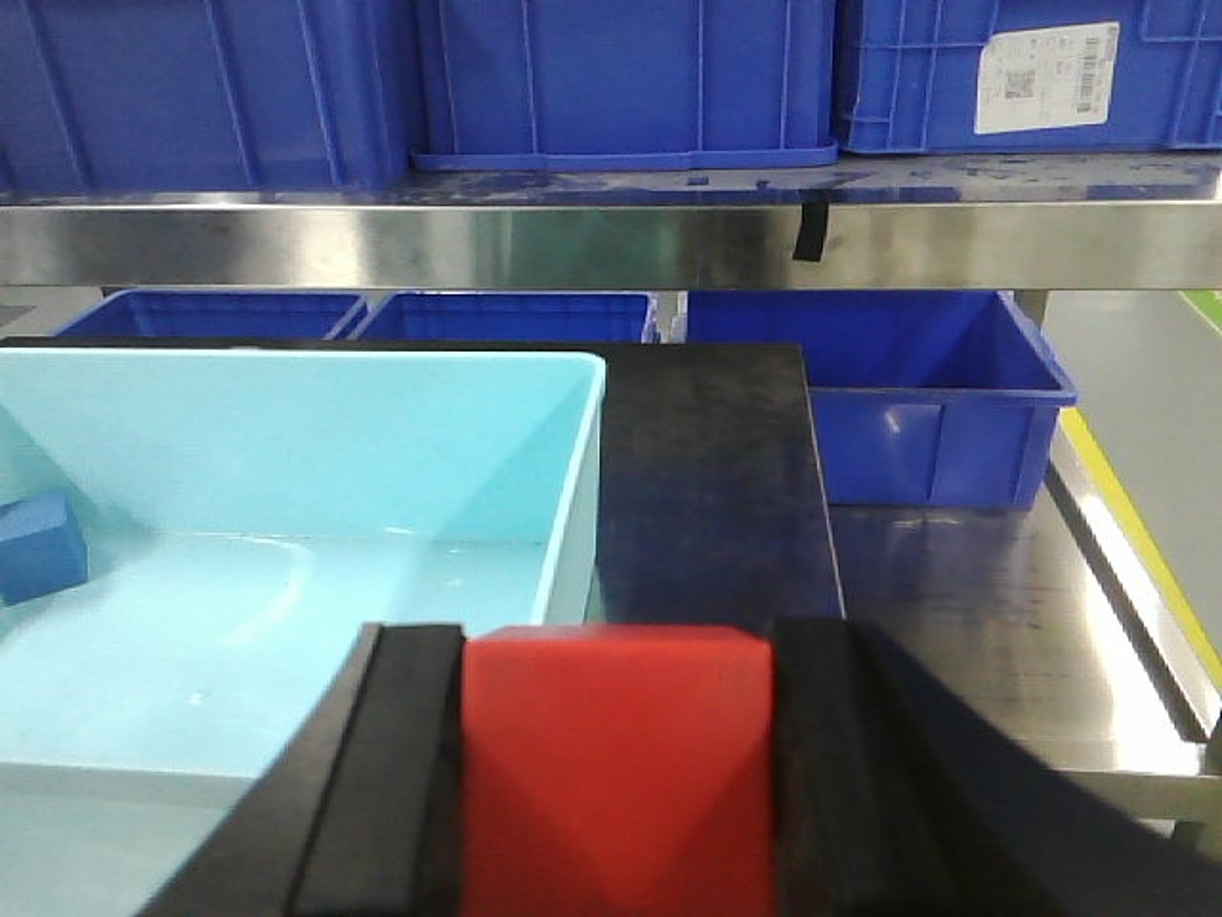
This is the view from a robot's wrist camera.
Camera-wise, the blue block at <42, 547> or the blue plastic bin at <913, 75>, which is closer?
blue block

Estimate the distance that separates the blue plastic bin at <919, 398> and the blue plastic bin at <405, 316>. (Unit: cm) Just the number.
75.3

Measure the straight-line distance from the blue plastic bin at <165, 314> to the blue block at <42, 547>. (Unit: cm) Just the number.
117.8

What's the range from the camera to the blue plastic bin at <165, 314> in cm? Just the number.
150.3

